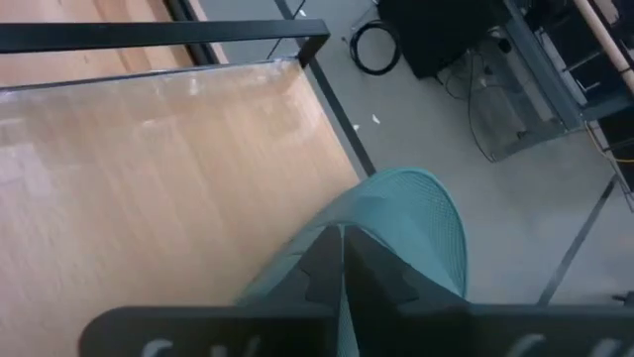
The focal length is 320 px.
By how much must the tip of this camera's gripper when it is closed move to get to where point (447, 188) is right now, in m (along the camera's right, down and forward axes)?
(0.776, 0.029, 1.796)

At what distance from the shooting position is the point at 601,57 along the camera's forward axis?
5.583 feet

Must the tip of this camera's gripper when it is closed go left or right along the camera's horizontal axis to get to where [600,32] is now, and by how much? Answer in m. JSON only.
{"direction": "right", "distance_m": 1.441}

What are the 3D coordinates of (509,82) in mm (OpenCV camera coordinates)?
(1399, -704, 2288)

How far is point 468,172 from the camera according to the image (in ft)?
6.776

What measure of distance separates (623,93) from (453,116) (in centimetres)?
84.7

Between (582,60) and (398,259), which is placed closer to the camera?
(398,259)

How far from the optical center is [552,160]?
276.0cm

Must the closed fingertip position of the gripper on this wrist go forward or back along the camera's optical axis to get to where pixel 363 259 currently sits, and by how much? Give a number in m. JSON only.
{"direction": "back", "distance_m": 0.030}

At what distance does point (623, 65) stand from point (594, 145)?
226.4 cm

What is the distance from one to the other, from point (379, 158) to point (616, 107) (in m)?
1.309

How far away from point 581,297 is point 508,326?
3036 mm

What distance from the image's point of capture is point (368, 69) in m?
1.823

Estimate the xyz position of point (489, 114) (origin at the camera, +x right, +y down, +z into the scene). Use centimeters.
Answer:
(133.4, -50.5, 243.4)

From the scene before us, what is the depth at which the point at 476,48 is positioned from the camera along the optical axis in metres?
2.298

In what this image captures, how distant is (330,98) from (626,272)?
3087 millimetres

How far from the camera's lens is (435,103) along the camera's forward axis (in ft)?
6.976

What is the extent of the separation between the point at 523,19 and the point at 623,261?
2410mm

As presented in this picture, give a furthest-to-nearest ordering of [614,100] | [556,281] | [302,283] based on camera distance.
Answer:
[556,281], [614,100], [302,283]

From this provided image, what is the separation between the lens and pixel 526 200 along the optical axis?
2321 mm

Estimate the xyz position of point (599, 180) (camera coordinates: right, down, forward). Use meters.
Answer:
(2.820, 0.000, 3.146)

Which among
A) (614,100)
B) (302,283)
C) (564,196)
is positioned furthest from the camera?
(564,196)

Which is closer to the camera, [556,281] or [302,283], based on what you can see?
[302,283]

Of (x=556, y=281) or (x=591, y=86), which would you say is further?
(x=556, y=281)

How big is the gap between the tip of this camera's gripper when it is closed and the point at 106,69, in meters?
0.296

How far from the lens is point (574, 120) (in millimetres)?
1861

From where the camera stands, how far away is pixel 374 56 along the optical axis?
6.191 feet
